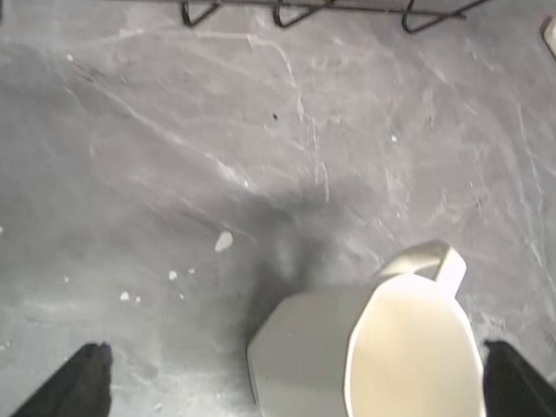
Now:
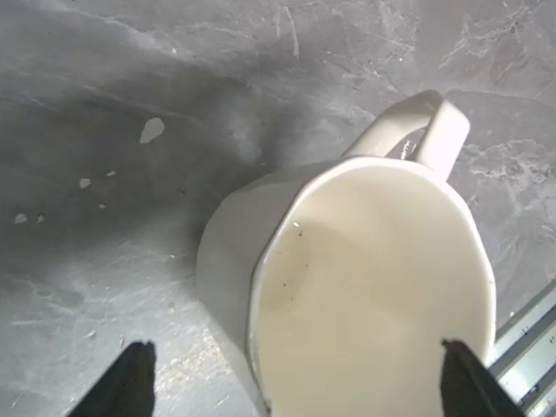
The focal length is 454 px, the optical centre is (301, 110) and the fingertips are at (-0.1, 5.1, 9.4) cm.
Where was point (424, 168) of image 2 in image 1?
[443, 289]
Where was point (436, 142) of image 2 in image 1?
[445, 275]
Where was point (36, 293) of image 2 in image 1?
[125, 362]
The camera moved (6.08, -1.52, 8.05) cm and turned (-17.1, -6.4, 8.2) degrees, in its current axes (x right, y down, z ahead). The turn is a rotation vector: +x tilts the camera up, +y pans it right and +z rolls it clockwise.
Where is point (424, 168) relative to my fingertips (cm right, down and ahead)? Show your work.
Same point in image 1: (443, 289)
Lens distortion: small
With the camera's turn undone = (443, 289) rotated by (17.1, 6.4, -8.2) degrees = (505, 125)
Shift in x = 505 - 424 = 81 px
Pixels from centre = 505 - 301 = 204 px
Depth = (focal length × move right - pixels from centre × move ahead) / shift = (454 × 6.08 - 204 × 8.05) / 81 = (2760.32 - 1642.2) / 81 = 1118.12 / 81 = 13.8 cm
Right of the camera = (x - centre x) × depth / focal length = (424 - 301) × 13.8 / 454 = 3.7 cm
Down from the camera = (y - centre y) × depth / focal length = (168 - 110) × 13.8 / 454 = 1.8 cm
From the fingertips = (right, down, depth) - fingertips = (3.7, 1.8, 13.8) - (-0.1, 5.1, 9.4) = (3.8, -3.3, 4.4) cm
Between the fingers? no
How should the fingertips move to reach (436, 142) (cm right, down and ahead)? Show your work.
Same point in image 1: (445, 275)
Lens distortion: small
With the camera's turn undone = (445, 275) rotated by (17.1, 6.4, -8.2) degrees = (506, 112)
Shift in x = 506 - 436 = 70 px
Pixels from centre = 506 - 301 = 205 px
Depth = (focal length × move right - pixels from centre × move ahead) / shift = (454 × 6.08 - 205 × 8.05) / 70 = (2760.32 - 1650.25) / 70 = 1110.07 / 70 = 15.9 cm
Right of the camera = (x - centre x) × depth / focal length = (436 - 301) × 15.9 / 454 = 4.7 cm
Down from the camera = (y - centre y) × depth / focal length = (142 - 110) × 15.9 / 454 = 1.1 cm
From the fingertips = (right, down, depth) - fingertips = (4.7, 1.1, 15.9) - (-0.1, 5.1, 9.4) = (4.8, -4.0, 6.5) cm
Between the fingers? no
